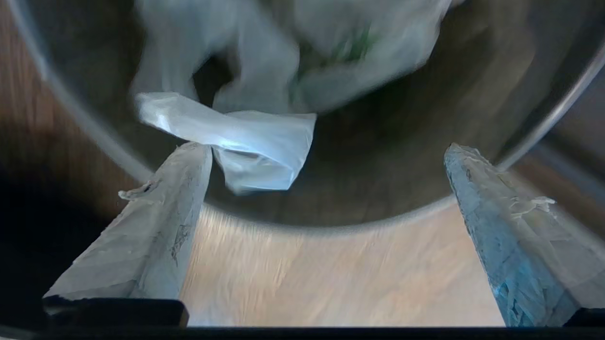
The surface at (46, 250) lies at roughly 37.8 centimetres from the camera.
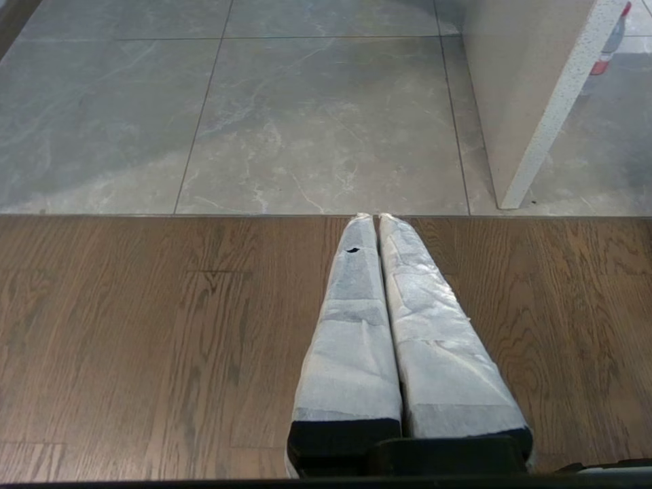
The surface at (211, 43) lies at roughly 126.7 centimetres from the camera.
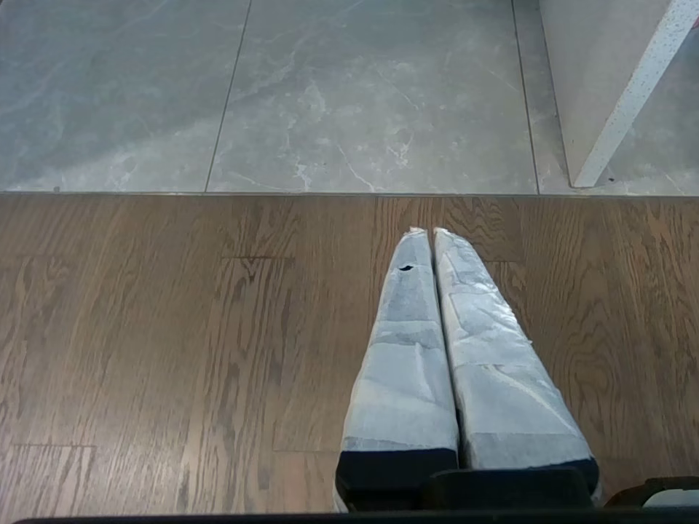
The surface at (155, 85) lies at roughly 104.8 centimetres from the camera.
